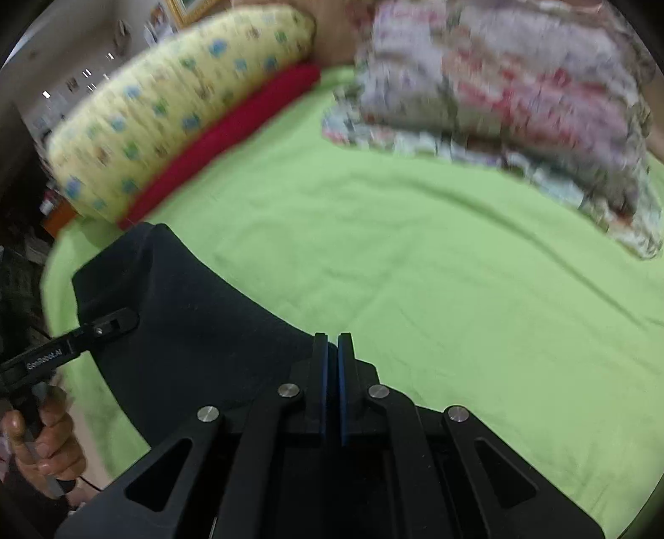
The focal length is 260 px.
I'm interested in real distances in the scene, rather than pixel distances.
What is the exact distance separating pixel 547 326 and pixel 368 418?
14.5 cm

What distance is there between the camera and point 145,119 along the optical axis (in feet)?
0.726

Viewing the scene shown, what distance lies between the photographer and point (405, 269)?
0.176m

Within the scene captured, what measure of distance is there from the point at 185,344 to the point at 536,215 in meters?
0.288

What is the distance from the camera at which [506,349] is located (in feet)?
0.423

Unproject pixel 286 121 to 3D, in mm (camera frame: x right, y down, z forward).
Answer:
(-68, -223, 338)

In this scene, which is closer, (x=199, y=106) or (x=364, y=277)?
(x=364, y=277)

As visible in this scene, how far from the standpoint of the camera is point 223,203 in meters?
0.276

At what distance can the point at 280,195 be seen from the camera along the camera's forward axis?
0.255 m

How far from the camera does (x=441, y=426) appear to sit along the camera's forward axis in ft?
0.206

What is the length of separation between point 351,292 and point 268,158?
0.720ft

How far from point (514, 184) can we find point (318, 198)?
184 millimetres

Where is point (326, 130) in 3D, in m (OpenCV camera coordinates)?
(-0.007, -0.173, 0.289)

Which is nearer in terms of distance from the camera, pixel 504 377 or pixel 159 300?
pixel 504 377

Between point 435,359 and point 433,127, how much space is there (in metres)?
0.218

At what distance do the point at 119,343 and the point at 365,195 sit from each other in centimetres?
25.9

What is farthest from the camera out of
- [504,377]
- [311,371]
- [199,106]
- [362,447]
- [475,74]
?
[199,106]

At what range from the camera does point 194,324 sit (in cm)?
15.9

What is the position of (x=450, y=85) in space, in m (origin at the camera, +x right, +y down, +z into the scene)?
(0.110, -0.171, 0.175)

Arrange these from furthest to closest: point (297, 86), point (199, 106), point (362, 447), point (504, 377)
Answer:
point (297, 86) > point (199, 106) > point (504, 377) > point (362, 447)

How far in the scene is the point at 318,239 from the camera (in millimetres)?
211

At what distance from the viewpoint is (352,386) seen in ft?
0.262

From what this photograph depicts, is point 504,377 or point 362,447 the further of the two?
point 504,377
